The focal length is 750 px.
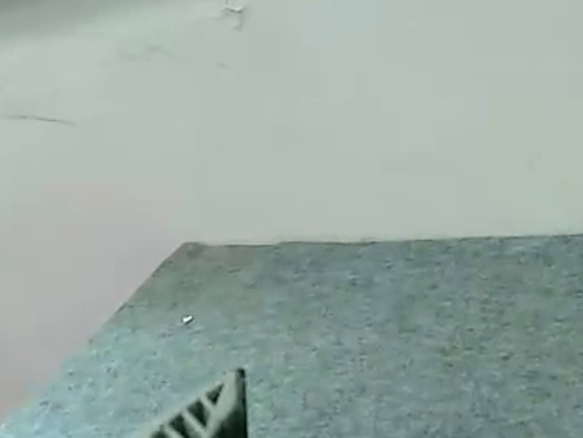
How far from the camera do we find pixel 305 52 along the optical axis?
1.699ft

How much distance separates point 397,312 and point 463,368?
3.03 inches

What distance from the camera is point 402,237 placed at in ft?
1.83

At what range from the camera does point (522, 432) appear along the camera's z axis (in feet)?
1.14

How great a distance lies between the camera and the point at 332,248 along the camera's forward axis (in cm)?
57.8

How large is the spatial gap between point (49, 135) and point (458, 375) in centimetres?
44.1

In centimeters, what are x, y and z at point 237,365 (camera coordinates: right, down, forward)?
(-3.4, 9.3, 47.6)

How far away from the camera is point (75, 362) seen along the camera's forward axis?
543 mm

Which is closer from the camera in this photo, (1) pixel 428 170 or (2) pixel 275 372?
(2) pixel 275 372

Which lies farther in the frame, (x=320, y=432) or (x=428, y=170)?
(x=428, y=170)

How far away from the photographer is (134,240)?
0.70m

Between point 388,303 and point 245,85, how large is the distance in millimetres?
192

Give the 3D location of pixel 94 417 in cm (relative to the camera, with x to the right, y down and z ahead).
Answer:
(-12.4, 12.5, 47.5)

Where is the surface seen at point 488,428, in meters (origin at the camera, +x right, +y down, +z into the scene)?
(0.096, 0.102, 0.358)

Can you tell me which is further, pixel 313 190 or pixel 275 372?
pixel 313 190

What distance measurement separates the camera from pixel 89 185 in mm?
687

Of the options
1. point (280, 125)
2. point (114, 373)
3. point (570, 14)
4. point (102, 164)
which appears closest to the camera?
point (570, 14)

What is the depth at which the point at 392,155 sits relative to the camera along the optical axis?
527mm

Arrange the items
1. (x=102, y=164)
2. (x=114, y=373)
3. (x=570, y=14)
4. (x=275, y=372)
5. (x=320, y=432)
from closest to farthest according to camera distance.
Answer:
1. (x=320, y=432)
2. (x=570, y=14)
3. (x=275, y=372)
4. (x=114, y=373)
5. (x=102, y=164)

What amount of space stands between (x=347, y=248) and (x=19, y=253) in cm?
39.5

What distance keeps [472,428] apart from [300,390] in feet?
0.36

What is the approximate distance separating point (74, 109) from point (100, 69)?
0.06 metres

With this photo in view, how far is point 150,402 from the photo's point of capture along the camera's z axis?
47.0 cm
